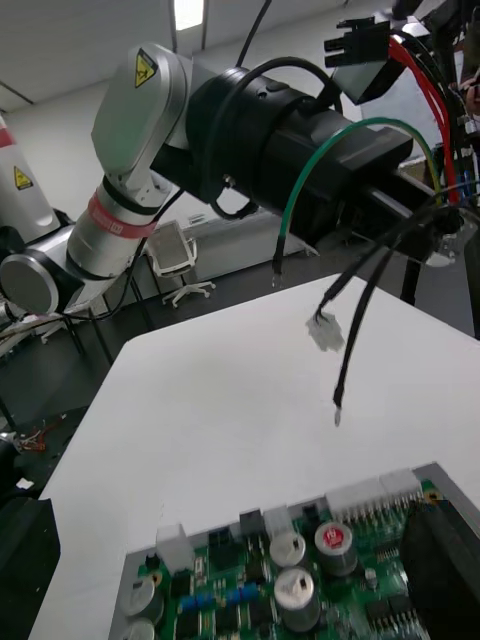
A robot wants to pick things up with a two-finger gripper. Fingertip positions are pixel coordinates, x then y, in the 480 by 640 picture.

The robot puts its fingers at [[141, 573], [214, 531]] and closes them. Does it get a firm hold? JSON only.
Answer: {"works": true}

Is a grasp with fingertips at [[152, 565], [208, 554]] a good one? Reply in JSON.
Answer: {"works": true}

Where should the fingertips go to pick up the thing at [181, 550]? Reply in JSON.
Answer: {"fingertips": [[169, 521], [195, 596]]}

